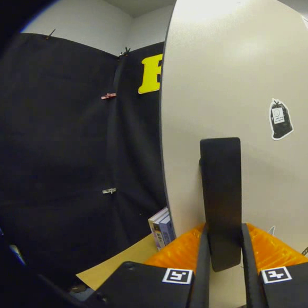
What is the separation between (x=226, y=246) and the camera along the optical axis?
0.370ft

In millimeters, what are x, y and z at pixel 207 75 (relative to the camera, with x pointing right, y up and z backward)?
(41, 81, -135)

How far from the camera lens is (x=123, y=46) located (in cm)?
117.5

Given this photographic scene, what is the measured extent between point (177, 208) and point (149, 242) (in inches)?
30.70

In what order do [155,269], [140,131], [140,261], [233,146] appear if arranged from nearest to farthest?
1. [155,269]
2. [233,146]
3. [140,261]
4. [140,131]

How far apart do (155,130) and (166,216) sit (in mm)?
534

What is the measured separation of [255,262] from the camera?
68 mm

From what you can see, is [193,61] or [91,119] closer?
[193,61]

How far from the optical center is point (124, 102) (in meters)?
1.064

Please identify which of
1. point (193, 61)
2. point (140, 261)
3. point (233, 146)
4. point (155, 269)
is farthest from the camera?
point (140, 261)

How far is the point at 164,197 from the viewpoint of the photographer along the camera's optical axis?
0.959 metres

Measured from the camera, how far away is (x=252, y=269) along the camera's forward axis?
2.46 inches

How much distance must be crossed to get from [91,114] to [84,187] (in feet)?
1.590

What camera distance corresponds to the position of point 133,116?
1028 millimetres

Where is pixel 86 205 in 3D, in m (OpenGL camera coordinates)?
(-0.437, -0.332, -0.954)

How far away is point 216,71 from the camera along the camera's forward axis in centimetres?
13.3

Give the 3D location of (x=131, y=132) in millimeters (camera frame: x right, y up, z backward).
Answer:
(-138, 139, -1028)

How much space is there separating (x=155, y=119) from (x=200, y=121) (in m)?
0.838

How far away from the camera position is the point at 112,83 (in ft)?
3.696

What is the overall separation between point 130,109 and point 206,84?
3.132ft

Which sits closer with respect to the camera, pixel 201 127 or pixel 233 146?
pixel 233 146

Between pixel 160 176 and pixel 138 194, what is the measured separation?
8.60 inches
